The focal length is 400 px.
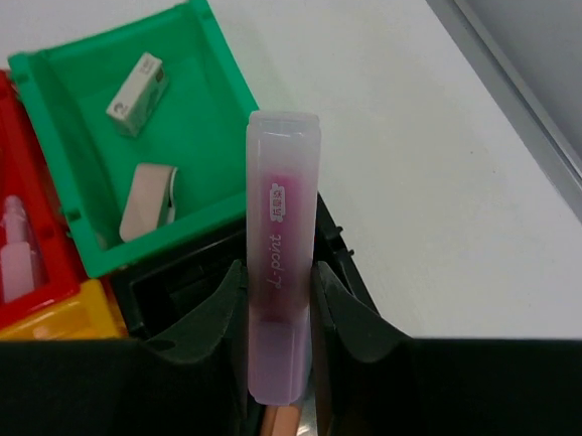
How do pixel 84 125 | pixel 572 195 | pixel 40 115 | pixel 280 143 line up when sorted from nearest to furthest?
pixel 280 143
pixel 40 115
pixel 84 125
pixel 572 195

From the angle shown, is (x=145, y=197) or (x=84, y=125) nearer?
(x=145, y=197)

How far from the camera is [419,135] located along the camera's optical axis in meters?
0.321

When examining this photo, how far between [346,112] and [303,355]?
0.224m

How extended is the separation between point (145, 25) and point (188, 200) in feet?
0.415

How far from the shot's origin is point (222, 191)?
0.958ft

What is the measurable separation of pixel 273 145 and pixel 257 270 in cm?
4.3

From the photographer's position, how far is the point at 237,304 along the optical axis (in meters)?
0.104

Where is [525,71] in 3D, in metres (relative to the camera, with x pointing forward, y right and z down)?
(0.354, 0.212, -0.132)

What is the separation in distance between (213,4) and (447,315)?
0.315 metres

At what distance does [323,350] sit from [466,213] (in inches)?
9.76

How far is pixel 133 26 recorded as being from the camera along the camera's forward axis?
273 mm

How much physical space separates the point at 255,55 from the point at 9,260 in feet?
0.769

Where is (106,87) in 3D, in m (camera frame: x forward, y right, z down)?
(0.302, -0.143, -0.101)

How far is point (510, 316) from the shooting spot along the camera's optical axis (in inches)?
11.44

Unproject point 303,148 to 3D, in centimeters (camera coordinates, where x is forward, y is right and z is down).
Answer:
(11.7, 0.4, -2.0)

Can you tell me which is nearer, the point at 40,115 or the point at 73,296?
the point at 73,296

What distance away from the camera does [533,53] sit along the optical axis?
34.4 centimetres

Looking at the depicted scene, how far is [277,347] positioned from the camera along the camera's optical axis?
143mm

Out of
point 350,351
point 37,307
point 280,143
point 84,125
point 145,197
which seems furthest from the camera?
point 84,125

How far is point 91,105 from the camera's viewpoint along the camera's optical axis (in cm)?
30.1

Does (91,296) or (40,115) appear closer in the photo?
(91,296)

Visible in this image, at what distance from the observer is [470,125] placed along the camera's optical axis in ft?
1.073
